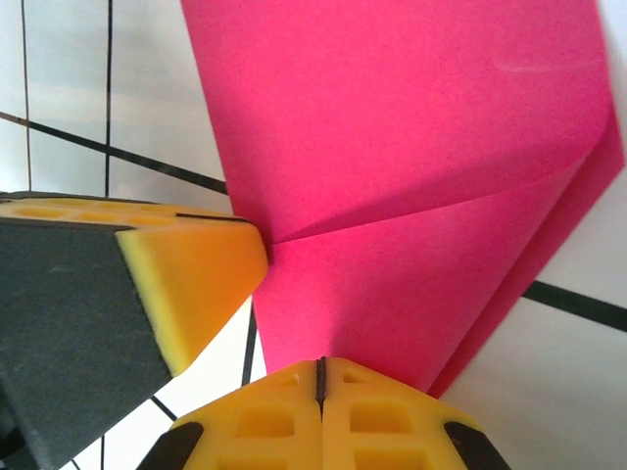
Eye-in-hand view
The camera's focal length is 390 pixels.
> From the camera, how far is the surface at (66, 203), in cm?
The camera is 10.6 centimeters from the surface at (66, 203).
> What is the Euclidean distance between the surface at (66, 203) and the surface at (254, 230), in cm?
5.3 centimeters
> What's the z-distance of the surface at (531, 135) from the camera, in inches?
2.7 inches, roughly.
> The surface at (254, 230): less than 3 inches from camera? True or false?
False
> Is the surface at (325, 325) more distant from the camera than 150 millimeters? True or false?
False
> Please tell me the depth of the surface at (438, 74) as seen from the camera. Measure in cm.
About 7.7 centimeters.
